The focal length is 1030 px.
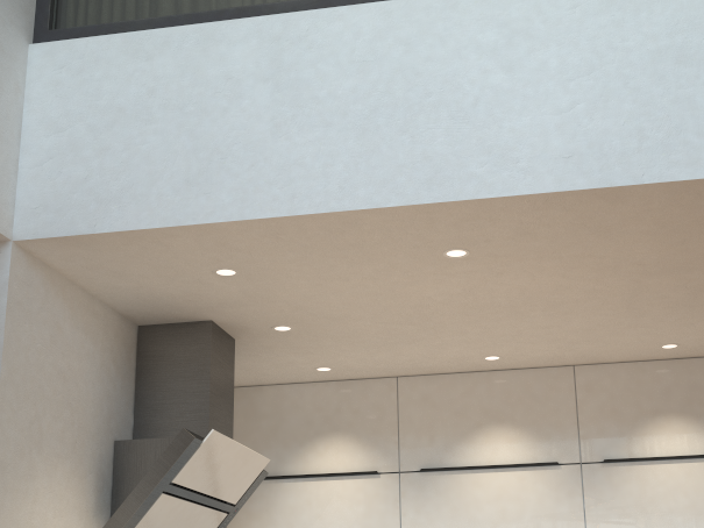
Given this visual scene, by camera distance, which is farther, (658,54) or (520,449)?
(520,449)

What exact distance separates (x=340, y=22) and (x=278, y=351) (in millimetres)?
1738

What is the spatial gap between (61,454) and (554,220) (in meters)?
1.80

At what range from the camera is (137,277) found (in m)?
3.64

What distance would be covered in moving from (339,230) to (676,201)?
1.03 meters

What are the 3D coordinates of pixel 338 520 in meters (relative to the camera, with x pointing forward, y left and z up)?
(4.87, 0.07, -1.23)

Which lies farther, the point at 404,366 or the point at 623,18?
the point at 404,366

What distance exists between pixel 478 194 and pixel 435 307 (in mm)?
1049

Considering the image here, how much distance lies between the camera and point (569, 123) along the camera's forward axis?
9.97ft

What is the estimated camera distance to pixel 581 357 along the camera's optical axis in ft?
15.6

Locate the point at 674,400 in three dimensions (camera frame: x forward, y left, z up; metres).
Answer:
(4.72, -1.50, -0.64)

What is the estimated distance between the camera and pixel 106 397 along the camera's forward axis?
3.85m

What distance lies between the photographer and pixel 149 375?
4107mm

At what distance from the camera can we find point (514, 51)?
3154mm

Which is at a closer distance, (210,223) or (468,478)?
(210,223)

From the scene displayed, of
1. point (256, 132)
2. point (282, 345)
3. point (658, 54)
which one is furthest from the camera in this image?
point (282, 345)

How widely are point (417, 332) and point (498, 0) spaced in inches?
61.4

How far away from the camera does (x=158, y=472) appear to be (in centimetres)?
364

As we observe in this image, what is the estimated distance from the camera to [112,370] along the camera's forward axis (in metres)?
3.92

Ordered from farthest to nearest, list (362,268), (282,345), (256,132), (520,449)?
(520,449) > (282,345) > (362,268) > (256,132)

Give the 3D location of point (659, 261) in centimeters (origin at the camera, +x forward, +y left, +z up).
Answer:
(353, -106, 1)

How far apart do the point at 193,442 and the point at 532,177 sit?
1553 millimetres

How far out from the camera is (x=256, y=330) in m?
4.28
